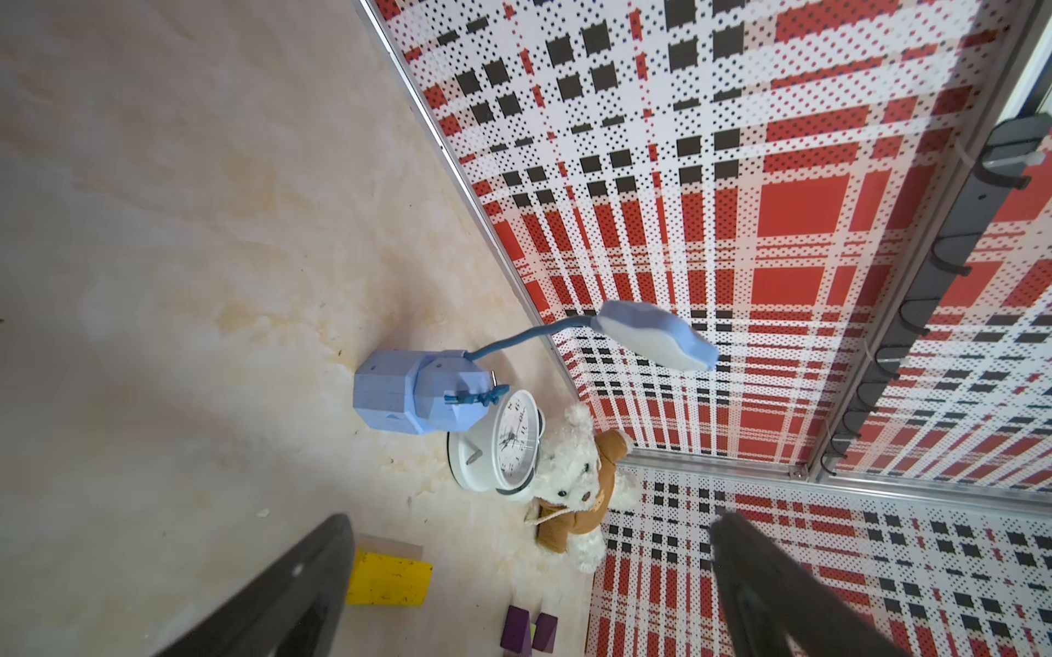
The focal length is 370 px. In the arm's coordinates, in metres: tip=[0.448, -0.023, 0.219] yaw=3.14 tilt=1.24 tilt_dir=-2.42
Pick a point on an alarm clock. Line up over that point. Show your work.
Alarm clock: pixel (491, 453)
Spot straight below the gripper: (151, 478)
Offset right in the picture ≈ 0.231 m
Offset up in the picture ≈ -0.011 m (as if seen from straight overhead; perspective puts the point's pixel above the landing spot)
Picture right, in the arm's axes = (cos(yaw), sin(yaw)) = (cos(3.14), sin(3.14)) = (-1.000, 0.002)
Picture up, in the arm's axes = (-sin(yaw), cos(yaw)) = (-0.002, -1.000)
Move = offset right × picture right + offset up × picture up = 0.231 × (-1.000, 0.002) + (-0.011) × (-0.002, -1.000) = (-0.231, 0.011) m
New position = tip + move = (0.448, -0.023) + (-0.231, 0.011) = (0.217, -0.012) m
Distance to move = √((-0.231)² + 0.011²) = 0.231 m
Lined up before the move (within 0.02 m)? 0.231 ≥ 0.02, so no
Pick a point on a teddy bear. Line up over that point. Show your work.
Teddy bear: pixel (582, 484)
Spot straight below the gripper: (151, 478)
Offset right in the picture ≈ 0.408 m
Offset up in the picture ≈ -0.064 m
Picture right, in the arm's axes = (cos(yaw), sin(yaw)) = (cos(3.14), sin(3.14)) = (-1.000, 0.002)
Picture up, in the arm's axes = (-sin(yaw), cos(yaw)) = (-0.002, -1.000)
Move = offset right × picture right + offset up × picture up = 0.408 × (-1.000, 0.002) + (-0.064) × (-0.002, -1.000) = (-0.408, 0.065) m
New position = tip + move = (0.448, -0.023) + (-0.408, 0.065) = (0.040, 0.042) m
Distance to move = √((-0.408)² + 0.065²) = 0.413 m
Lined up before the move (within 0.02 m)? 0.413 ≥ 0.02, so no
